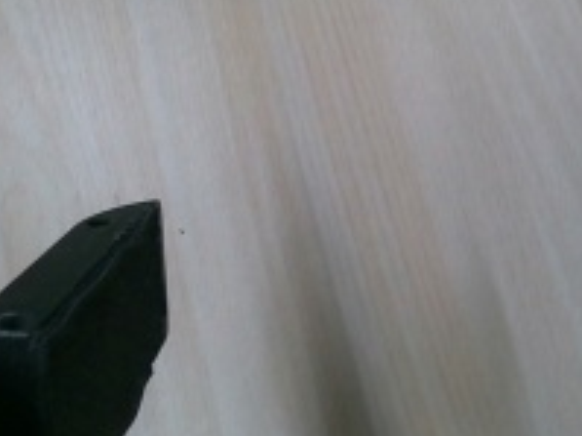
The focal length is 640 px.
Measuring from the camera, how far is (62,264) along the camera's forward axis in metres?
0.08

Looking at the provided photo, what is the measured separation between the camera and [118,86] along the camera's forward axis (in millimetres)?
160

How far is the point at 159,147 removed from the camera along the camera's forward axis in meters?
0.16

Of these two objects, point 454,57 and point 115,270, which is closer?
point 115,270

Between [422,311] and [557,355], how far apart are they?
1.23 inches

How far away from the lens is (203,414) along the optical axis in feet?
0.47

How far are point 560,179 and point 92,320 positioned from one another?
11.4 centimetres

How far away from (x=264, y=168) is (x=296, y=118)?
0.01m

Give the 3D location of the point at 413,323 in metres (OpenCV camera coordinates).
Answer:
(0.028, 0.024, 0.143)

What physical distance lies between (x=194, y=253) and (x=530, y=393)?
0.270 ft

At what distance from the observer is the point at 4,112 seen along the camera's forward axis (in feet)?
0.53

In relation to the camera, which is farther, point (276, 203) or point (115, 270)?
point (276, 203)

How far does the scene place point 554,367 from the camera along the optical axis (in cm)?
13.8

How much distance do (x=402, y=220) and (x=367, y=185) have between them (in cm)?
1.2

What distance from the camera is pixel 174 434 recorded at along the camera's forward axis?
0.14m

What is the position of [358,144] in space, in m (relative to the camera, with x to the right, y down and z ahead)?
(0.016, -0.018, 0.152)

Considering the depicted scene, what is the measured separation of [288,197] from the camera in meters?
0.15

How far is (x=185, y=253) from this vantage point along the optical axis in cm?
15.1

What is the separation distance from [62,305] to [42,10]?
0.12m

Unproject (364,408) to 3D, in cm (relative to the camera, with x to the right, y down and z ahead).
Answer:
(1.6, 4.2, 14.1)

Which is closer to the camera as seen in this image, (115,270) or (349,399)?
(115,270)
